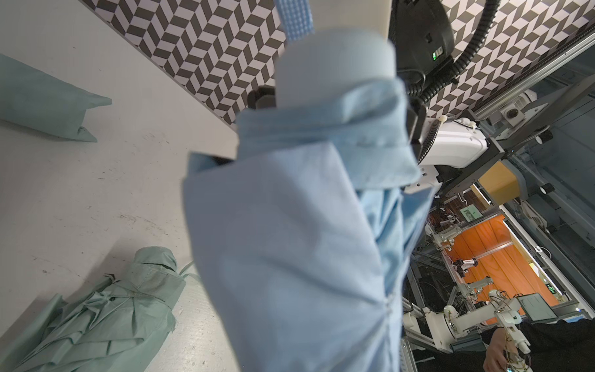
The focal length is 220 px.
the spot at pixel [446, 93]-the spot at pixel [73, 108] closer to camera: The spot at pixel [73, 108].
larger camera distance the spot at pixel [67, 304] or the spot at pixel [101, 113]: The spot at pixel [101, 113].
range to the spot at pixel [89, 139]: 32 cm.
